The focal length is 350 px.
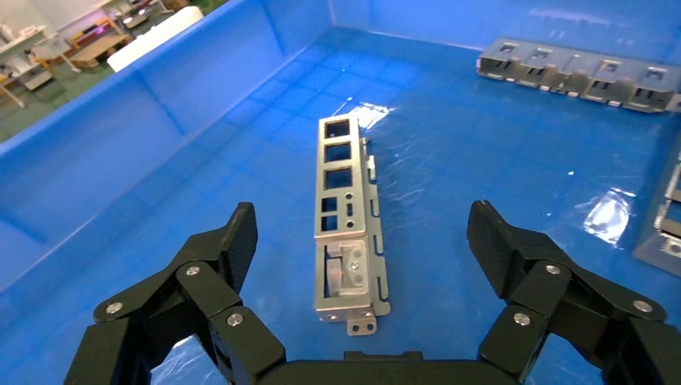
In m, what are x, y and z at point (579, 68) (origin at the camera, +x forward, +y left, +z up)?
(0.226, -0.156, 0.084)

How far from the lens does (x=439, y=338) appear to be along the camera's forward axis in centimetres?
16.2

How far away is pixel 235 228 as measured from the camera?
5.35 inches

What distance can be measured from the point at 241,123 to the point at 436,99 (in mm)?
157

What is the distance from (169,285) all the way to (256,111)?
214 millimetres

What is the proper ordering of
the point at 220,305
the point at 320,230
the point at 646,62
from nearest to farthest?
the point at 220,305, the point at 320,230, the point at 646,62

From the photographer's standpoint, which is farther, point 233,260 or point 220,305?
point 233,260

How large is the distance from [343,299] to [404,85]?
0.19 meters

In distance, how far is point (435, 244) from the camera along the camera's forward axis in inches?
7.50

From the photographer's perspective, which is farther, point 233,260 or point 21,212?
point 21,212

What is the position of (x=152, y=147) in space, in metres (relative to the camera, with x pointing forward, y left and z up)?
(0.270, 0.146, 0.039)

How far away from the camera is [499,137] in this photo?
225mm

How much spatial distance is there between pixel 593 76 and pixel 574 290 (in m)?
0.18

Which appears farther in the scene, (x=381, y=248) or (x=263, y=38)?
(x=263, y=38)

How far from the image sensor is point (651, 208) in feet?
0.55

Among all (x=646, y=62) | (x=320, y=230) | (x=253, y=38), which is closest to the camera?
(x=320, y=230)

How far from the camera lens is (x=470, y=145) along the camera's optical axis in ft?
0.74

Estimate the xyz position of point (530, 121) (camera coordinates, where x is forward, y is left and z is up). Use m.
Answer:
(0.228, -0.124, 0.049)

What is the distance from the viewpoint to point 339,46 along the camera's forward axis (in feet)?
1.09

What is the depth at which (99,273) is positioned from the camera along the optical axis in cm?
22.4

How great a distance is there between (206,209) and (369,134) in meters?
0.12

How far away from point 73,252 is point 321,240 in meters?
0.19

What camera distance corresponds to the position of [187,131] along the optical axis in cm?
28.6
